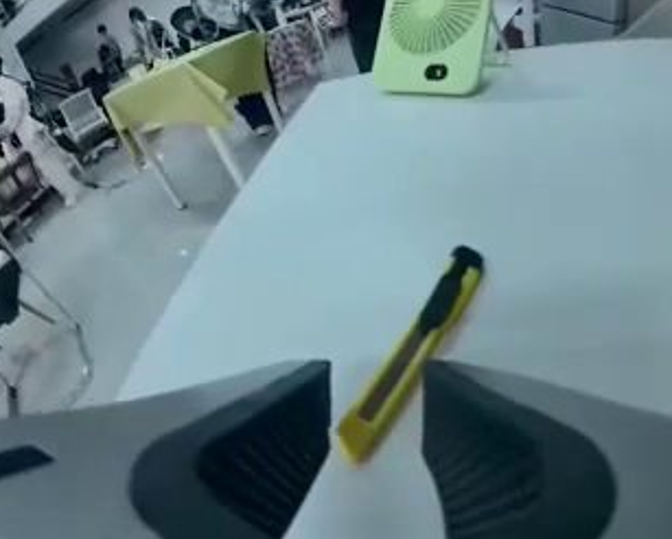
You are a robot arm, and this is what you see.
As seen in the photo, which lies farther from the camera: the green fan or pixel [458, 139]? The green fan
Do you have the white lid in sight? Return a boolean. False
